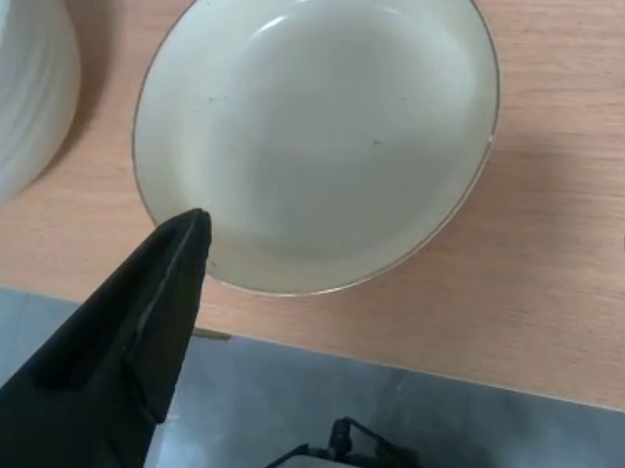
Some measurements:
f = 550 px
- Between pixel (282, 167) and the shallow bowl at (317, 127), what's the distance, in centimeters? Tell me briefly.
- About 2.5 centimetres, straight-line.
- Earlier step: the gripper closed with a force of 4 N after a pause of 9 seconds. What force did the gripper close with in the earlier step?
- 4 N
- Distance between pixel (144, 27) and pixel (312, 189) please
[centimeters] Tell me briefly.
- About 14.8 centimetres.
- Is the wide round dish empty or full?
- Empty.
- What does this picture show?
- A pale, thin-rimmed bowl sits on a light wooden surface beside part of a white ridged object, with a black gripper finger reaching in from the lower left and a grey floor below.
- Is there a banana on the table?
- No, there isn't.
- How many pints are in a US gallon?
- 8 pints
